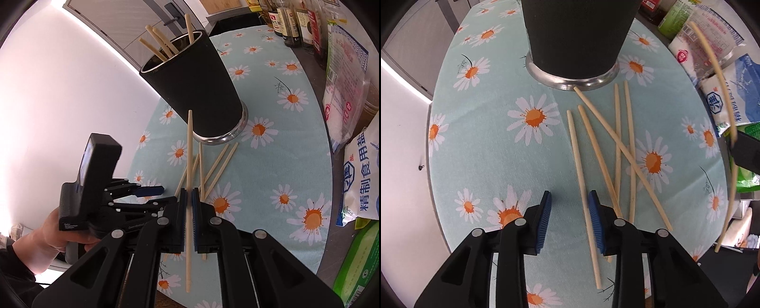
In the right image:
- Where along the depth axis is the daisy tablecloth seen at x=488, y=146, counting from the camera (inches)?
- Somewhere near 5.2 in.
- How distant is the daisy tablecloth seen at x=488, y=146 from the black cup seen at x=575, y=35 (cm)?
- The distance is about 13.0 cm.
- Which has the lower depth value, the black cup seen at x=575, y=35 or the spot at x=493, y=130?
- The black cup seen at x=575, y=35.
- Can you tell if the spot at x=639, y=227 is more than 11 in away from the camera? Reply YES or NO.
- NO
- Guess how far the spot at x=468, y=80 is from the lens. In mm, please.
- Estimated at 143 mm.
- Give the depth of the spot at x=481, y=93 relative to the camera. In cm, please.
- It's roughly 14.1 cm from the lens.
